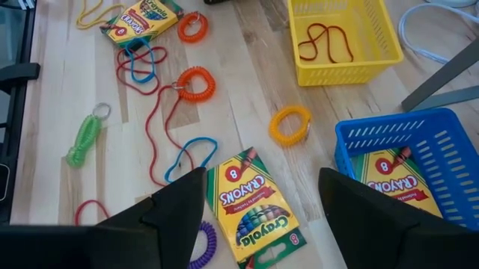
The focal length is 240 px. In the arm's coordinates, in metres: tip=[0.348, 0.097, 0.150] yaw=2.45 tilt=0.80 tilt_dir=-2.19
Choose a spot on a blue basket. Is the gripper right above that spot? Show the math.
Blue basket: at (419, 150)
Going straight down, the gripper lands at: (261, 217)
Error right in the picture ~ 0.171 m
Error up in the picture ~ 0.065 m
Picture right, in the arm's axes = (cos(yaw), sin(yaw)) = (cos(2.45), sin(2.45)) = (-0.770, 0.638)
Picture up, in the arm's axes = (-sin(yaw), cos(yaw)) = (-0.638, -0.770)
Move = error right * picture right + error up * picture up = 0.171 * (-0.770, 0.638) + 0.065 * (-0.638, -0.770) = (-0.173, 0.059) m
Goal = tip + move = (0.348, 0.097) + (-0.173, 0.059) = (0.175, 0.156) m
Distance to move = sqrt((-0.173)**2 + 0.059**2) = 0.183 m
Lined up (within 0.02 m)? 0.183 >= 0.02, so no
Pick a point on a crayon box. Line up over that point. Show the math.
Crayon box: at (251, 205)
Going straight down, the gripper lands at: (261, 217)
Error right in the picture ~ -0.010 m
Error up in the picture ~ 0.011 m
Picture right, in the arm's axes = (cos(yaw), sin(yaw)) = (cos(2.45), sin(2.45)) = (-0.770, 0.638)
Picture up, in the arm's axes = (-sin(yaw), cos(yaw)) = (-0.638, -0.770)
Move = error right * picture right + error up * picture up = -0.010 * (-0.770, 0.638) + 0.011 * (-0.638, -0.770) = (0.001, -0.015) m
Goal = tip + move = (0.348, 0.097) + (0.001, -0.015) = (0.349, 0.082) m
Distance to move = sqrt(0.001**2 + (-0.015)**2) = 0.015 m
Lined up before the move (within 0.02 m)? 0.015 < 0.02, so yes
